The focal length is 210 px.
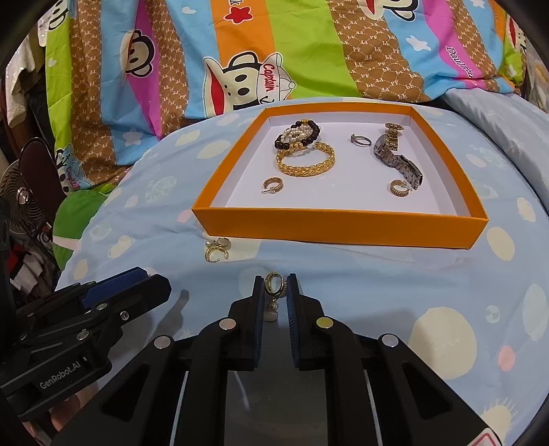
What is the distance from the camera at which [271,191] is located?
0.18m

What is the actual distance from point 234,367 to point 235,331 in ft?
0.05

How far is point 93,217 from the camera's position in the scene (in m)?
0.27

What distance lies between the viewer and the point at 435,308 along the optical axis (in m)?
0.09

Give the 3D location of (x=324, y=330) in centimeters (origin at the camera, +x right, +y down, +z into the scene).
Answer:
(1.8, 3.7, 7.2)

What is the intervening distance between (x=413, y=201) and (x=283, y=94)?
1.199 ft

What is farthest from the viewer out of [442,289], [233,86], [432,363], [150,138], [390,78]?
[150,138]

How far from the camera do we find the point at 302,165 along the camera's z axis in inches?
8.03

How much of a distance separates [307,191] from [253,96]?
0.33 m

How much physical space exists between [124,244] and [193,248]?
0.11 metres

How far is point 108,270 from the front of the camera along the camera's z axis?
176 millimetres

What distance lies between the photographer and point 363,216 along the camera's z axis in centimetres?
11.3

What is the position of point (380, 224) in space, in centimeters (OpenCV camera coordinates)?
(6.1, -0.4, 11.3)

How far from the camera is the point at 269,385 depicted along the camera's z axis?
0.298 ft

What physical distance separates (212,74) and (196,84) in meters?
0.06

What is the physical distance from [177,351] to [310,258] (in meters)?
0.10

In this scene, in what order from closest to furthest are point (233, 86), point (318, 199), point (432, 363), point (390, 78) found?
point (432, 363), point (318, 199), point (390, 78), point (233, 86)

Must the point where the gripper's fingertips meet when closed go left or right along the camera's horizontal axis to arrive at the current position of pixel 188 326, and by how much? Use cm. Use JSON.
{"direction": "left", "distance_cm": 5.9}

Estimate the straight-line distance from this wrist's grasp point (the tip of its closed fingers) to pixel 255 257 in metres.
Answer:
0.03

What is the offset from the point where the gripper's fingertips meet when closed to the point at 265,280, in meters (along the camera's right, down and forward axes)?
(-0.007, -0.006, 0.001)

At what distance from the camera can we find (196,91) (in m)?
0.42

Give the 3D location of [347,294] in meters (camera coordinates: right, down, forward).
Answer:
(0.042, 0.037, 0.115)

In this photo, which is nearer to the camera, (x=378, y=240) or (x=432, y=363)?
(x=432, y=363)

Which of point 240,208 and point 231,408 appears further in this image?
point 240,208

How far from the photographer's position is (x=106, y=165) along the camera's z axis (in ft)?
1.46

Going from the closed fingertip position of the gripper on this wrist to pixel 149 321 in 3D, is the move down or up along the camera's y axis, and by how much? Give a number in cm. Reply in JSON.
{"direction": "down", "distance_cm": 3.3}

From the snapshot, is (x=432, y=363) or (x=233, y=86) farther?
(x=233, y=86)
